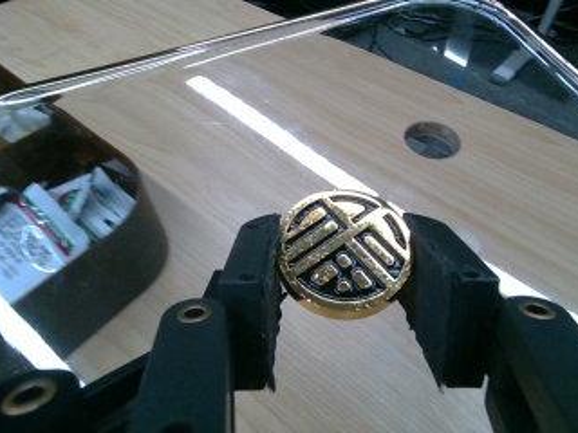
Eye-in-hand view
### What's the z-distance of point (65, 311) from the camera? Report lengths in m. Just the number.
0.21

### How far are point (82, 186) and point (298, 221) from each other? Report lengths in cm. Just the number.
21

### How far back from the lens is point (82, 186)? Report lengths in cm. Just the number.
26

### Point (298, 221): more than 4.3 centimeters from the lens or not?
Yes

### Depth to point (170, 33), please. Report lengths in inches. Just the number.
18

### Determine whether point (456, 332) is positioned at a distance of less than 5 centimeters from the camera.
No

